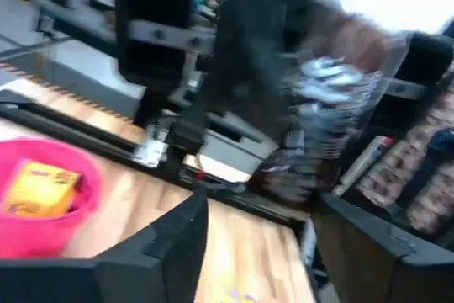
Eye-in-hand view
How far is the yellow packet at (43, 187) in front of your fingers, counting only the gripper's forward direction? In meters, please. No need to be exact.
0.24 meters

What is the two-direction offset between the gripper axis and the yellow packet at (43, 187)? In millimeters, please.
277 millimeters left, then 115 millimeters down

